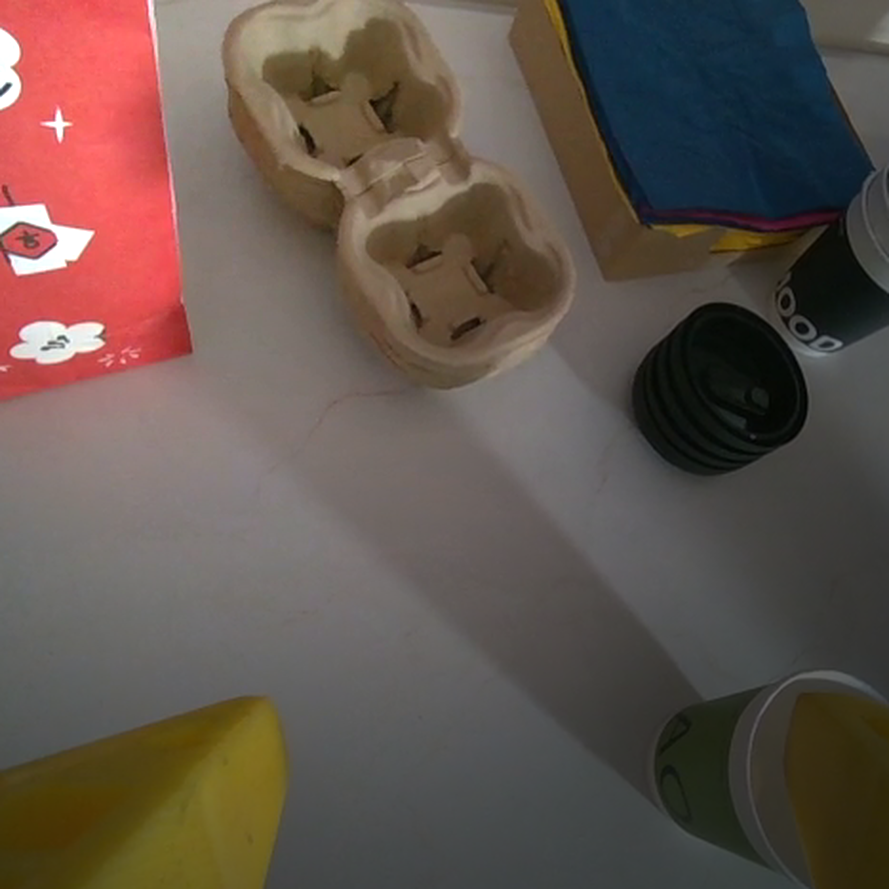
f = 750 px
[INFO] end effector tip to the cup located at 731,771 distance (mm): 242
